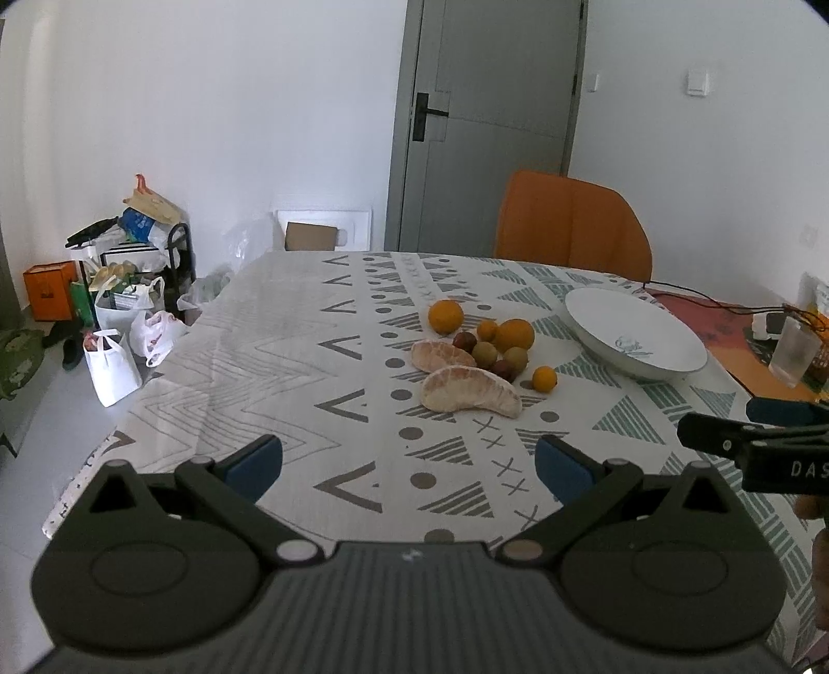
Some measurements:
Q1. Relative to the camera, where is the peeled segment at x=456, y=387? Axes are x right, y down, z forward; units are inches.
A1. [1.5, 1.3, 12.4]

